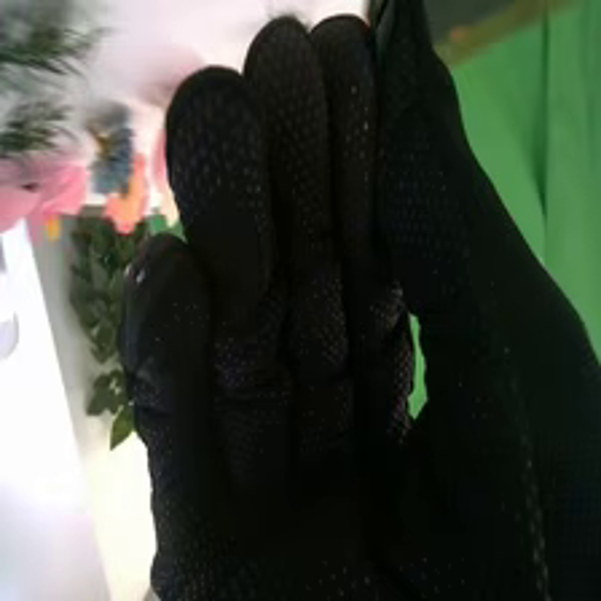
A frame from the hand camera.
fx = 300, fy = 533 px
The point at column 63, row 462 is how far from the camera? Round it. 8 ft
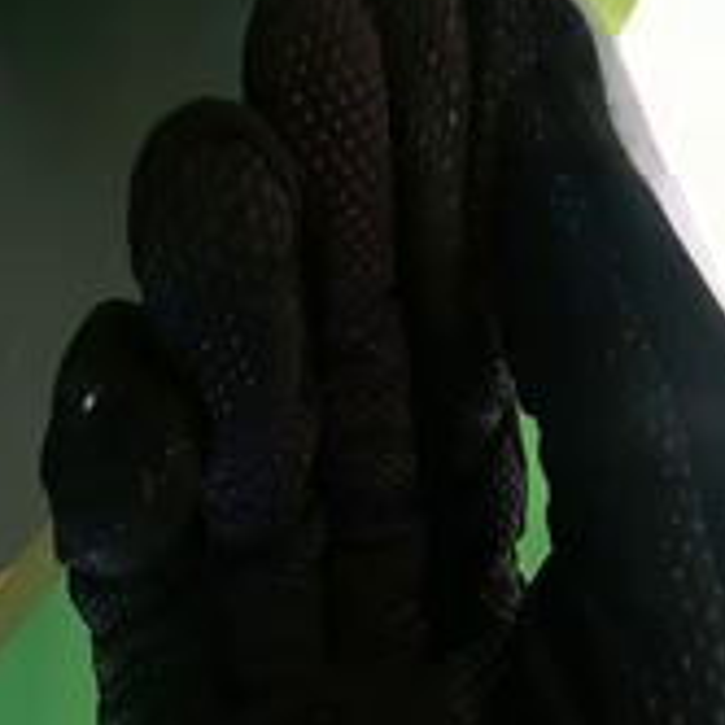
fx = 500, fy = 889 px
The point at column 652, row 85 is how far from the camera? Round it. 8 ft
